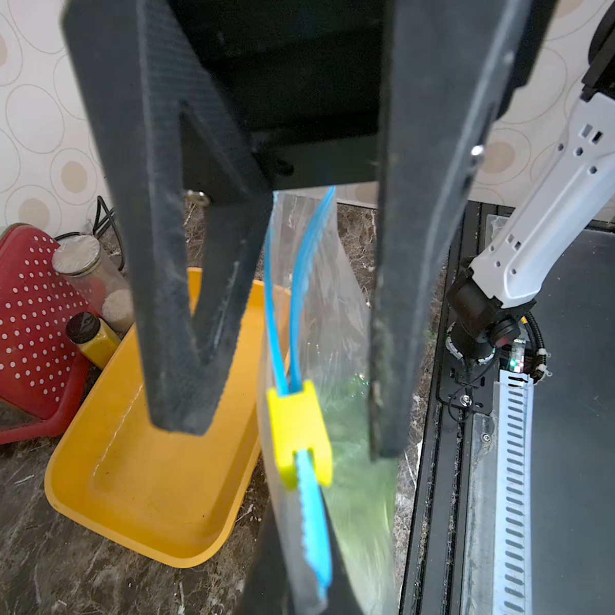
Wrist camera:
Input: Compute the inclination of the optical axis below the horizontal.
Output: approximately 56 deg
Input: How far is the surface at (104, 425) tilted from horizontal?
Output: approximately 75 deg
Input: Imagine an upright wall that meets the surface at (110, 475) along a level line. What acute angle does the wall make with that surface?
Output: approximately 87 deg
